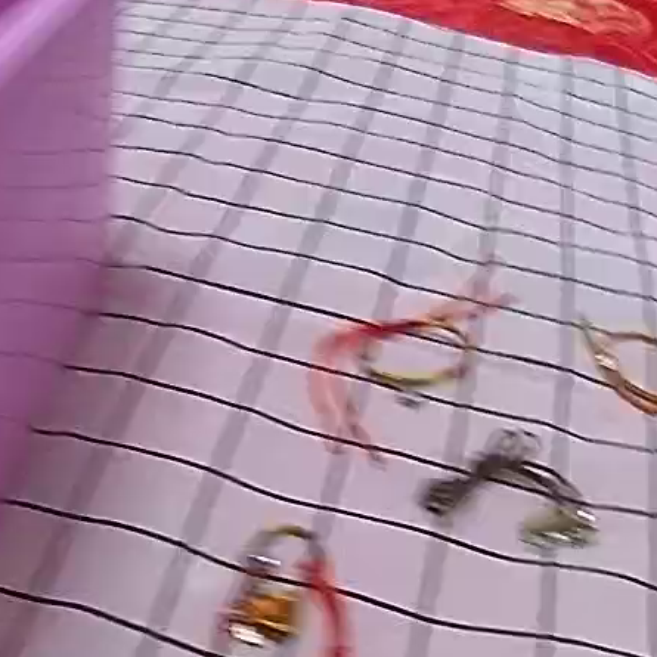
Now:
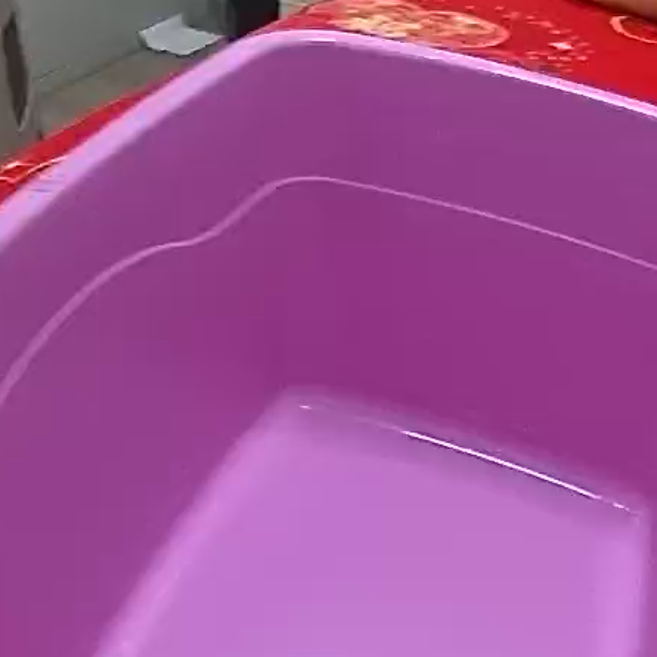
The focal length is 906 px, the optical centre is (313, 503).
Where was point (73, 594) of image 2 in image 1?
out of view
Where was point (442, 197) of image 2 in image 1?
out of view
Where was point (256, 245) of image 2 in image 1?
out of view
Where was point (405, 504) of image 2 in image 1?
out of view
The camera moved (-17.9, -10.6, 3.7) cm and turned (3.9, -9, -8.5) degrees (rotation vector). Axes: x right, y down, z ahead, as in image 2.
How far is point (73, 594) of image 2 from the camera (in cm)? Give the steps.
Match in image 1: out of view, so can't triangulate
Depth ≈ 31.4 cm
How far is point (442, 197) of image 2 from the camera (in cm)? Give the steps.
Match in image 1: out of view, so can't triangulate
Depth ≈ 37.1 cm
